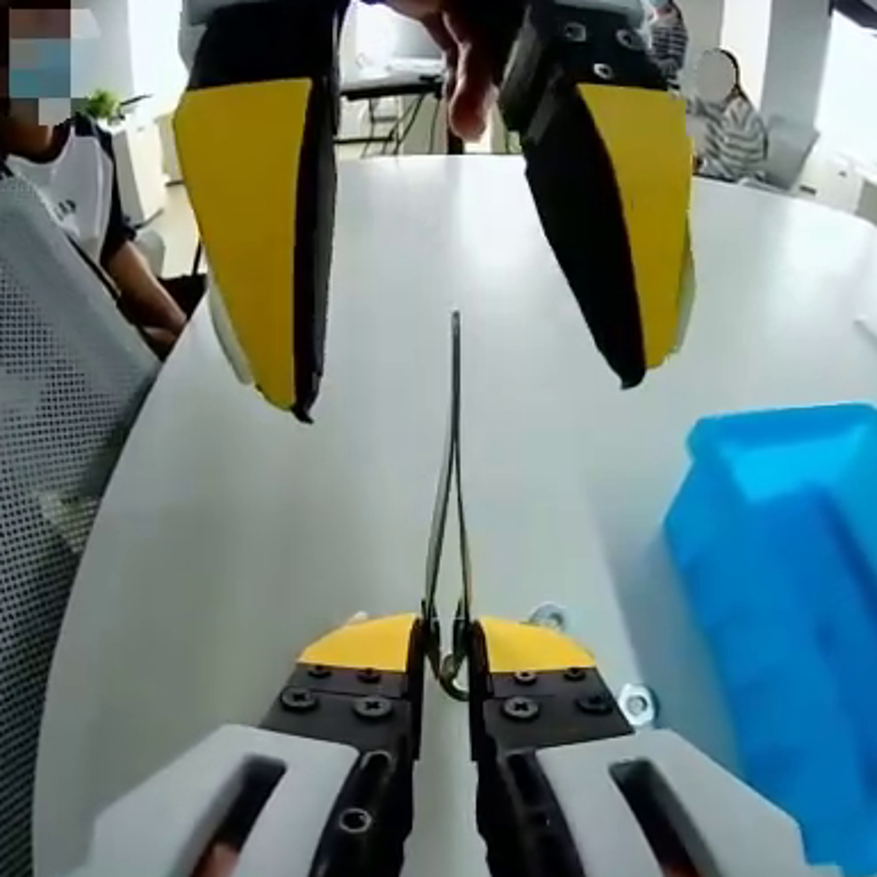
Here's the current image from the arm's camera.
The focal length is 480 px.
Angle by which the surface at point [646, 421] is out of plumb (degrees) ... 90
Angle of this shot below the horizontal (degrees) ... 46
